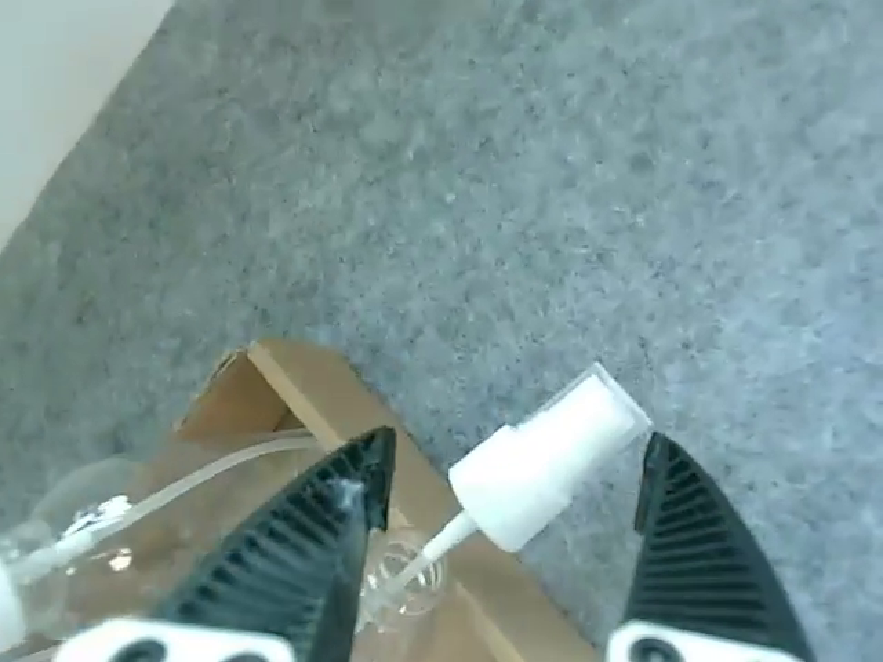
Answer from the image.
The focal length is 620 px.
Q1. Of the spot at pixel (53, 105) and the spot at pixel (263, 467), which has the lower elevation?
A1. The one that's lower is the spot at pixel (53, 105).

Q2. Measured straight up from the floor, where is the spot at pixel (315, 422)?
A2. Relative to the floor, the height of the spot at pixel (315, 422) is 4.1cm.

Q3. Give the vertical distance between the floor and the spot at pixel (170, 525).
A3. Relative to the floor, the height of the spot at pixel (170, 525) is 7.4cm.

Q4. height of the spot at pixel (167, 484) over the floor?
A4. Relative to the floor, the height of the spot at pixel (167, 484) is 7.3cm.

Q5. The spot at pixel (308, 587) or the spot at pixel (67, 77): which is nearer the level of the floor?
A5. Of the spot at pixel (308, 587) and the spot at pixel (67, 77), the spot at pixel (67, 77) is lower.

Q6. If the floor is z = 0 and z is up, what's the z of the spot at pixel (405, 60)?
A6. Relative to the floor, the height of the spot at pixel (405, 60) is 0.0cm.

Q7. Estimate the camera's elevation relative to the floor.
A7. The camera is 17.5cm above the floor.

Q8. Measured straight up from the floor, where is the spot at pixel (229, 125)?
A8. Measured up from the floor, the spot at pixel (229, 125) is at 0.0cm.

